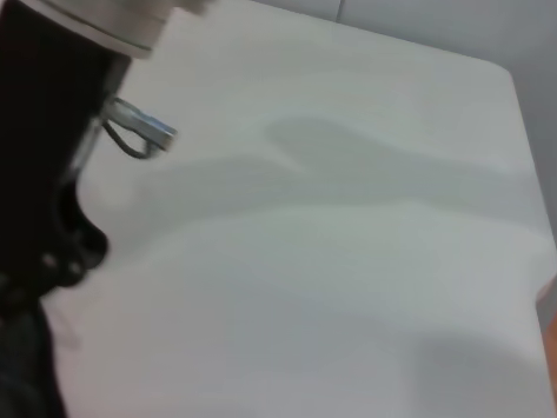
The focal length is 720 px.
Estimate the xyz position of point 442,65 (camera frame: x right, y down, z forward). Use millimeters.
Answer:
(178, -156, 781)

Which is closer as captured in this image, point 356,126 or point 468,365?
point 468,365

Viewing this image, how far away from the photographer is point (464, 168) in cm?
58.9

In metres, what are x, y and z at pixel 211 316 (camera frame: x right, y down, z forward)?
(-0.036, 0.058, 0.386)

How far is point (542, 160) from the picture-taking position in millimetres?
870

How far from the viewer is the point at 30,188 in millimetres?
286

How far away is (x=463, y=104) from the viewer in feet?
2.310

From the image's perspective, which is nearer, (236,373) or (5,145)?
(5,145)

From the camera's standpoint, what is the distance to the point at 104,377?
33.8 cm

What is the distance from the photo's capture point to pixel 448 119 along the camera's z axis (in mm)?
667

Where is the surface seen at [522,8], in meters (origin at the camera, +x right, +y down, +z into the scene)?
(0.265, -0.218, 0.783)

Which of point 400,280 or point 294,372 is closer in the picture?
point 294,372

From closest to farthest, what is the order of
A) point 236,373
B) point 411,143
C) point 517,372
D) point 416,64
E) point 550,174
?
1. point 236,373
2. point 517,372
3. point 411,143
4. point 416,64
5. point 550,174

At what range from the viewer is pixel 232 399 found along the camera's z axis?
1.120ft

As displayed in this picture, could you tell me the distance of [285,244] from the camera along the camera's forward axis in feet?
1.488

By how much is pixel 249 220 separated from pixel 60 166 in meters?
0.194

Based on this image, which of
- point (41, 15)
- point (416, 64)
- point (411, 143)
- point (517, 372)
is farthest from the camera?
point (416, 64)

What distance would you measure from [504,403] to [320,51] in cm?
46.0

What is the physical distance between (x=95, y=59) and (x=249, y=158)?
260mm

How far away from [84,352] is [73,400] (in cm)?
2.9

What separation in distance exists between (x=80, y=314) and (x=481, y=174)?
0.354m

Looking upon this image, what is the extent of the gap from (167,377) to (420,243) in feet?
0.700

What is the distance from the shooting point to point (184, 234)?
441mm
